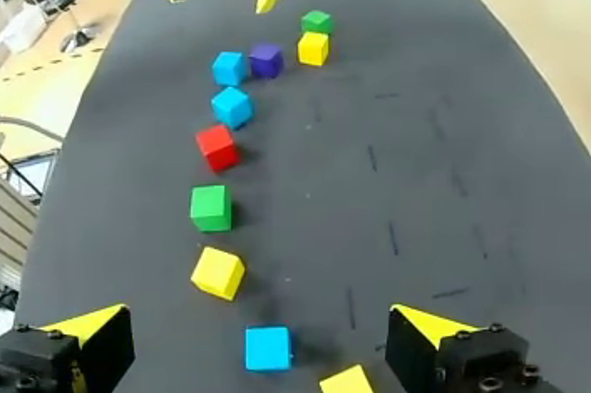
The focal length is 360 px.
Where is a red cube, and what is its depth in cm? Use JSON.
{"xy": [218, 148], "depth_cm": 33.4}
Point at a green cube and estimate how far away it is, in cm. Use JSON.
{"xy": [211, 199], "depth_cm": 30.3}
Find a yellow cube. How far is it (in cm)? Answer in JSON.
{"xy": [218, 273], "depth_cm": 26.5}
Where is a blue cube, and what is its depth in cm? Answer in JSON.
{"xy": [267, 341], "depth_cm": 23.2}
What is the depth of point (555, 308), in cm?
23.1
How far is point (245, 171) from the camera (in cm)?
35.3
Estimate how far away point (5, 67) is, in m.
2.13
